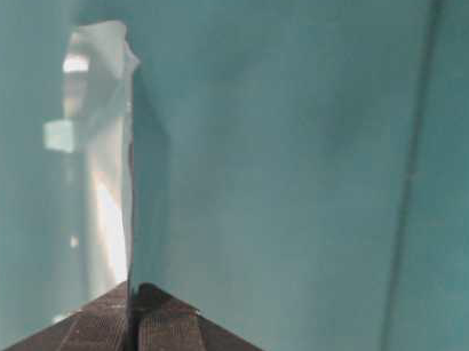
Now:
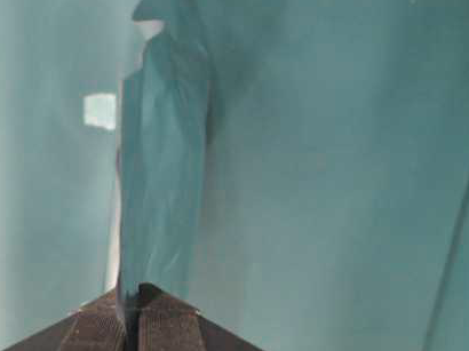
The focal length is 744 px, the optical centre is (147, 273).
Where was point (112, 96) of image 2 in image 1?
[69, 122]
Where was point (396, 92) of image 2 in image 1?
[331, 108]
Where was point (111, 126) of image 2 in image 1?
[71, 149]
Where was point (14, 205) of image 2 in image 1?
out of view
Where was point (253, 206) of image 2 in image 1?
[209, 218]
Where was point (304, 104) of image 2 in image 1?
[249, 122]
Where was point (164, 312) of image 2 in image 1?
on the gripper
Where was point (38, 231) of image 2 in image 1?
[12, 247]
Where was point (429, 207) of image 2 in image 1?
[371, 214]
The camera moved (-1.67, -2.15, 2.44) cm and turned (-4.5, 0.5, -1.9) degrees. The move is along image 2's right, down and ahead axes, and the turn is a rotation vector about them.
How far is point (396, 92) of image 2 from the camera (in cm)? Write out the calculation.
In image 1: (331, 108)
Lens distortion: small
Without the rotation = (331, 108) rotated by (4.5, -0.5, 1.9) degrees = (334, 52)
Shift in x = 334 - 396 = -62 px
Pixels from centre = 334 - 147 = 187 px
Depth = (focal length · move right - pixels from centre · move ahead) / shift = (744 · (-1.67) - 187 · 2.44) / (-62) = (-1242.48 - 456.28) / (-62) = -1698.76 / (-62) = 27.4 cm
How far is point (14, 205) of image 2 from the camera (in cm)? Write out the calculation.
In image 1: out of view, so can't triangulate
Depth by eye ≈ 29.0 cm
